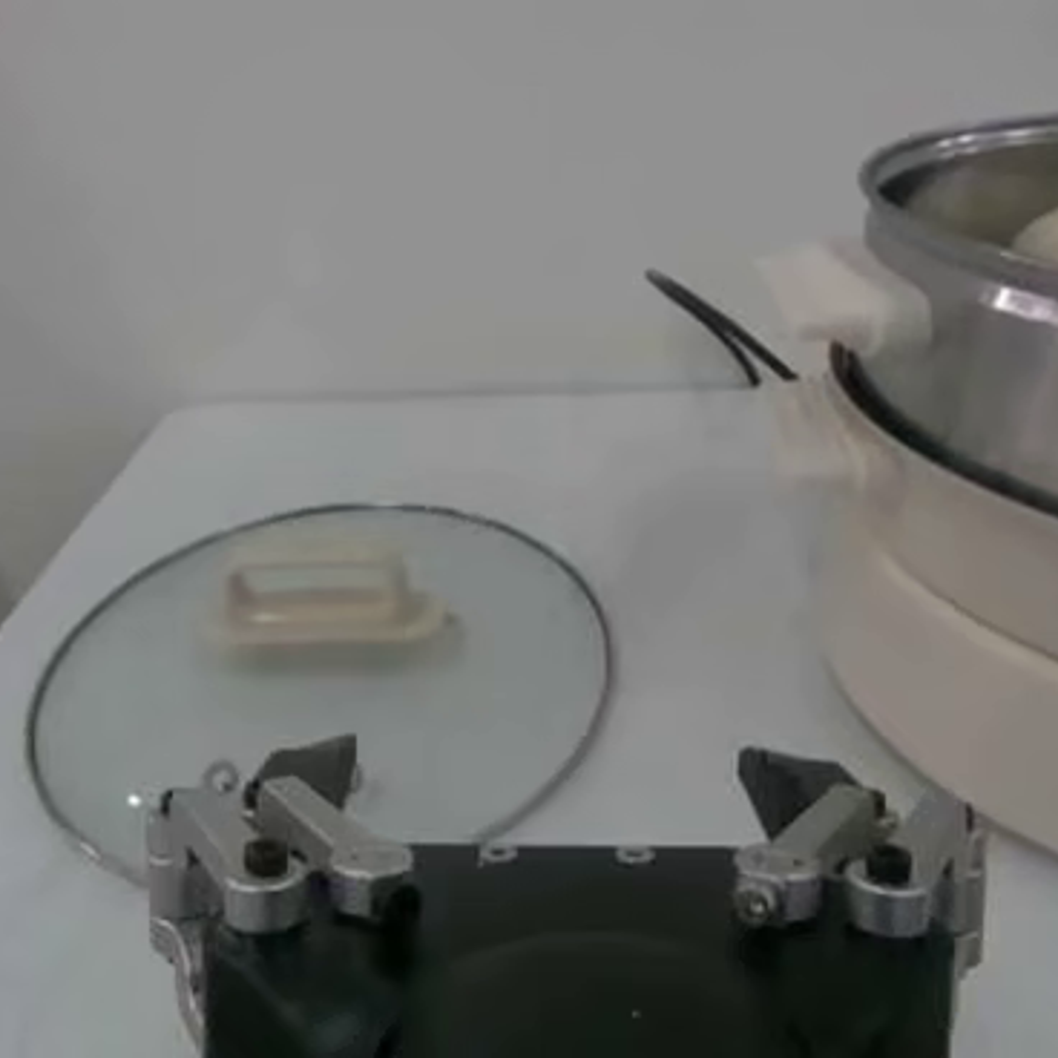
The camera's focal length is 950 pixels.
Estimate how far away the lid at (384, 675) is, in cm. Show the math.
True size ≈ 27.8 cm
Edges: (29, 715), (609, 651)
Apparent size = √((609 - 29)² + (715 - 651)²) = 584 px
Distance = focal length × true size / apparent size = 950 × 27.8 / 584 = 45.2 cm
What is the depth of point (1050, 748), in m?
0.32
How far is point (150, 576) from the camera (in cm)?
53.8
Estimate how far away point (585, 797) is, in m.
0.39
